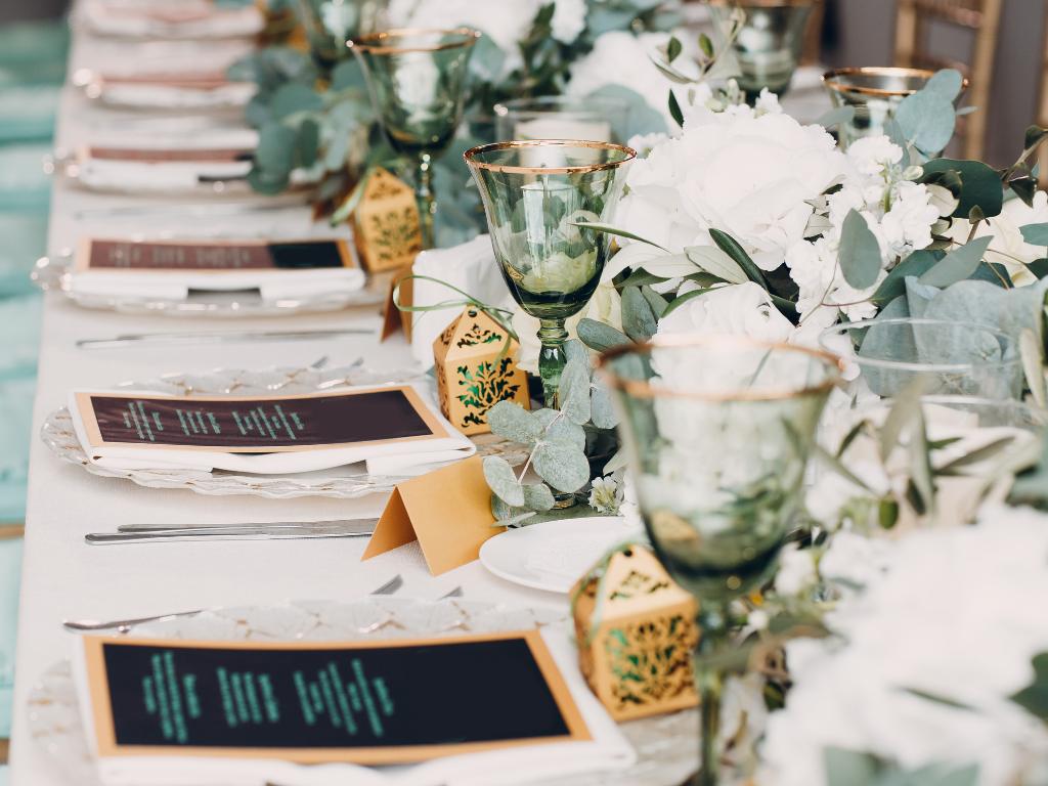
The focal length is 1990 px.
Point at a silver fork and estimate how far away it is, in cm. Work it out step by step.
Pixel: (160, 617)
Endpoints: (66, 626), (401, 582)
Apparent size = √((401 − 66)² + (626 − 582)²) = 338 px
Real size ≈ 18.8 cm
Depth = focal length × real size ÷ apparent size = 1990 × 18.8 ÷ 338 = 110.7 cm
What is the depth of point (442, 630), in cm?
108.0
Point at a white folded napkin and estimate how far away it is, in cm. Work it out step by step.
Pixel: (282, 461)
Endpoints: (82, 444), (475, 450)
Apparent size = √((475 − 82)² + (450 − 444)²) = 393 px
Real size ≈ 25.1 cm
Depth = focal length × real size ÷ apparent size = 1990 × 25.1 ÷ 393 = 127.1 cm
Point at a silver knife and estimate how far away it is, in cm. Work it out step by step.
Pixel: (219, 337)
Endpoints: (77, 343), (375, 331)
Apparent size = √((375 − 77)² + (343 − 331)²) = 298 px
Real size ≈ 23.8 cm
Depth = focal length × real size ÷ apparent size = 1990 × 23.8 ÷ 298 = 158.9 cm
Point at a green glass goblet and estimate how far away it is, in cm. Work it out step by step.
Pixel: (551, 227)
Endpoints: (547, 139), (555, 407)
Apparent size = √((555 − 547)² + (407 − 139)²) = 268 px
Real size ≈ 16.6 cm
Depth = focal length × real size ÷ apparent size = 1990 × 16.6 ÷ 268 = 123.3 cm
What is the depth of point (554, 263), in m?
1.232
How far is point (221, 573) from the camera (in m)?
1.177
